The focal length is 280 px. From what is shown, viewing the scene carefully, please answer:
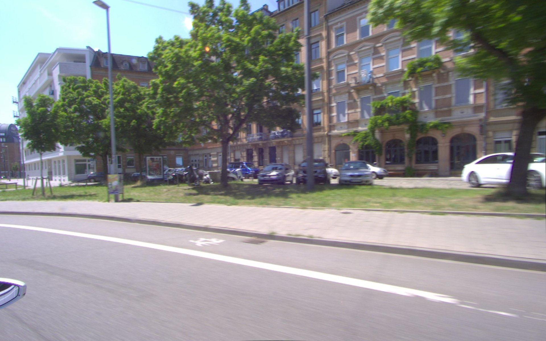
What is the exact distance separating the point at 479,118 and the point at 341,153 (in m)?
12.7

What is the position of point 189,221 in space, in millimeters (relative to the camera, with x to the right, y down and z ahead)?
(-2461, 1291, 8235)

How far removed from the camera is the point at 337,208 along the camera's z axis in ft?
28.9

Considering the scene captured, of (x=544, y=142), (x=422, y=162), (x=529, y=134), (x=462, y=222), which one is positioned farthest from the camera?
(x=422, y=162)

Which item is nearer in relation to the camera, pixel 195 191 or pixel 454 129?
pixel 195 191

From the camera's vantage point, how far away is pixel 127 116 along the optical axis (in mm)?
22627

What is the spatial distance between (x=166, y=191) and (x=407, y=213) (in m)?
14.0

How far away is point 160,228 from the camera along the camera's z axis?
25.9 feet

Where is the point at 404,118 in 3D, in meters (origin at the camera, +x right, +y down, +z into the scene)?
(10.99, -4.57, 23.34)

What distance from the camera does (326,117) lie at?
29.4m

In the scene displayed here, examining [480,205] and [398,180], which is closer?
[480,205]

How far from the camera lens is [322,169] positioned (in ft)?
51.2

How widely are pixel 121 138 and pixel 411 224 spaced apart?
73.3ft

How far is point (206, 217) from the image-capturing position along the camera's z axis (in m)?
8.59

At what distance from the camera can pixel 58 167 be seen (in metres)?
50.9

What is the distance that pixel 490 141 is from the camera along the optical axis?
2070 centimetres

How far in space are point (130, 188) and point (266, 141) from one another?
17362 mm

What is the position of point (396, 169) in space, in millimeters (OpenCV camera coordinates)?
(11071, -561, 25074)

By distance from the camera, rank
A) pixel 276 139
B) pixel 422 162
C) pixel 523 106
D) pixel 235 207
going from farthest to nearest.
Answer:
pixel 276 139 → pixel 422 162 → pixel 235 207 → pixel 523 106

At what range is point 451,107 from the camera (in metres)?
22.2

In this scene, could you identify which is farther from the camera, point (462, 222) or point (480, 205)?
point (480, 205)

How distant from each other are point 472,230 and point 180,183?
18.5 meters

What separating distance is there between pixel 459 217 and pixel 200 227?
21.7 ft
